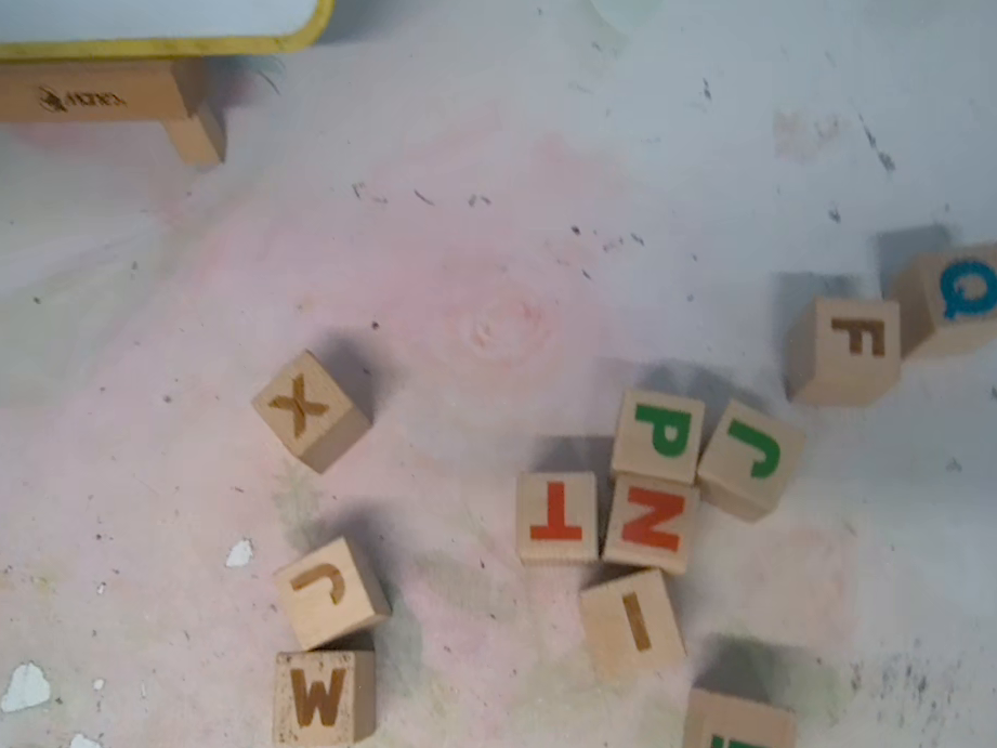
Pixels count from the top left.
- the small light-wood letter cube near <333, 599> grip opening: 34 millimeters
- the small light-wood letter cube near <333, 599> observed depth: 266 millimeters
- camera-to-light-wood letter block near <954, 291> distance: 268 millimeters
